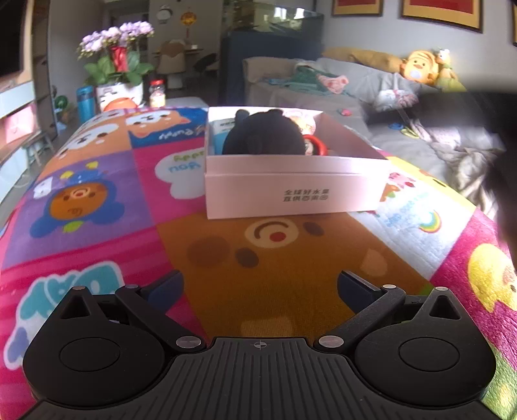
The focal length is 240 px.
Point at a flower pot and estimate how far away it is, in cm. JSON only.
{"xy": [106, 92], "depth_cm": 86.4}
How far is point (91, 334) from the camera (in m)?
0.051
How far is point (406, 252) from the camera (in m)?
0.220
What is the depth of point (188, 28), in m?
3.816
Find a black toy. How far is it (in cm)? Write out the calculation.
Pixel: (261, 133)
Edge pixels: (229, 131), (300, 131)
Span in the image = 300 - 229 = 71 px
Real span ~ 6.8 cm
Distance from the camera = focal length * real span / span in the image = 240 * 6.8 / 71 = 23.0 cm
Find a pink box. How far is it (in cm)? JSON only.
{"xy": [243, 185], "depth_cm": 22.1}
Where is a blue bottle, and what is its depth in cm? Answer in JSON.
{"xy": [85, 94], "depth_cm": 56.3}
